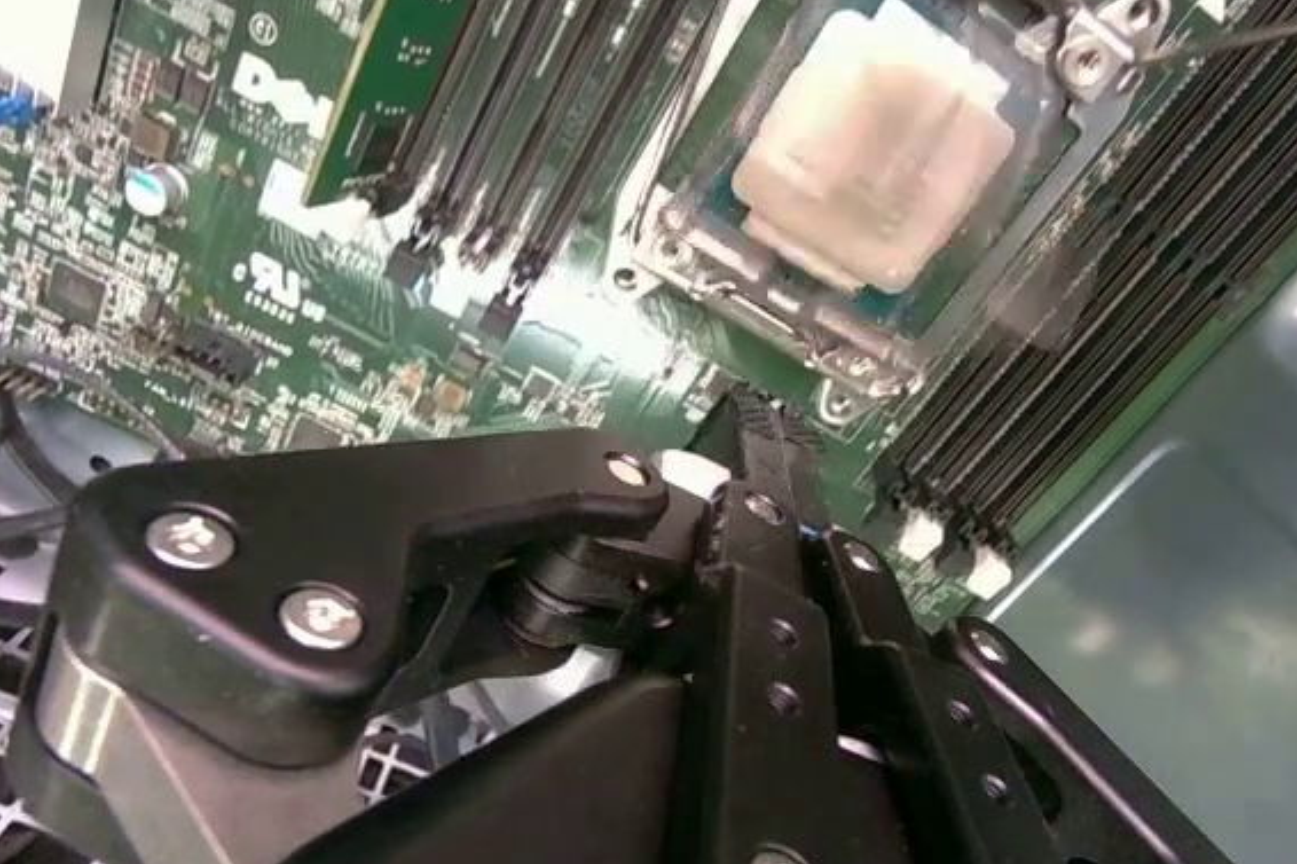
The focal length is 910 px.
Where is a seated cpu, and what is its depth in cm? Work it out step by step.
Location: (878, 150)
Endpoints: (785, 90), (966, 214)
Span in pixels = √((966 - 785)² + (214 - 90)²) = 219 px
Real span ≈ 4.3 cm
Distance from the camera = focal length × real span / span in pixels = 910 × 4.3 / 219 = 17.9 cm
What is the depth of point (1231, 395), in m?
0.192
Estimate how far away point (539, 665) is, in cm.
10.8
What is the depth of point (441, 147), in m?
0.177
